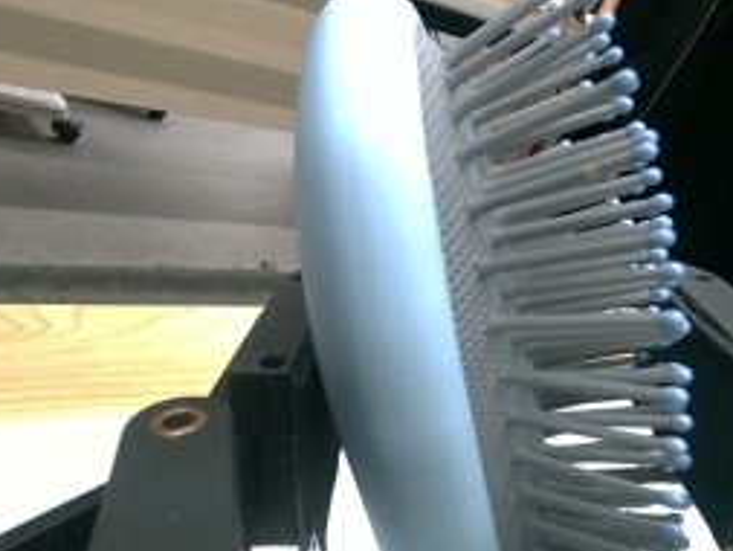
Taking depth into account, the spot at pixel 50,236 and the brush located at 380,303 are 144.2cm apart.
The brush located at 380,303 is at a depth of 6.7cm.
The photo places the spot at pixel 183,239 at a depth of 150.3cm.
